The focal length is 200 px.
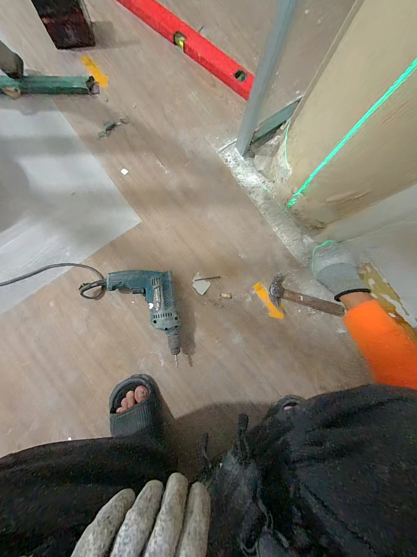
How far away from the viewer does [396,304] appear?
501 mm

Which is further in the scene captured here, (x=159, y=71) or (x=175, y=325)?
(x=159, y=71)

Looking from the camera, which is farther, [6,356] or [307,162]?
[6,356]

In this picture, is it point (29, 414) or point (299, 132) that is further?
point (29, 414)

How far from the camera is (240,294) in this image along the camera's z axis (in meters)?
0.57

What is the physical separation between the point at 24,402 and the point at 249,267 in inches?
27.56

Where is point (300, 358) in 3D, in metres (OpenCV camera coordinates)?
(0.267, 0.233, 0.573)

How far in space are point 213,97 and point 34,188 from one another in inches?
23.58

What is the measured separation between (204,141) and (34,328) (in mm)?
717

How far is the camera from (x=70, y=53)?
59.5 centimetres

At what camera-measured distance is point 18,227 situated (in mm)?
542

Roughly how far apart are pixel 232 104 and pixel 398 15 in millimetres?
454

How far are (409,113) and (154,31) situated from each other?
80.7cm

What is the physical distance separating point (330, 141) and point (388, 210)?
0.591 feet

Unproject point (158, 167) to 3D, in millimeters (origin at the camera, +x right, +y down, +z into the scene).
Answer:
(-146, -326, 581)

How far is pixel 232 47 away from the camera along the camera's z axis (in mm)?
673

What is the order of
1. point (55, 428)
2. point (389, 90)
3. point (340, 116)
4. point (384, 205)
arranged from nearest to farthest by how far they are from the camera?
point (389, 90) < point (340, 116) < point (384, 205) < point (55, 428)

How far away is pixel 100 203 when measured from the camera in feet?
1.85

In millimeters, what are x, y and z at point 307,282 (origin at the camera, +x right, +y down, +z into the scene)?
(295, 11, 588)

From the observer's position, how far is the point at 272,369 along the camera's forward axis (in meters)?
0.56

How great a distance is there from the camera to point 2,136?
556 millimetres

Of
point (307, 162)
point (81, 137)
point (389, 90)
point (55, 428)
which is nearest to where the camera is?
point (389, 90)

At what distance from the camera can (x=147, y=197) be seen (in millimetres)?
571
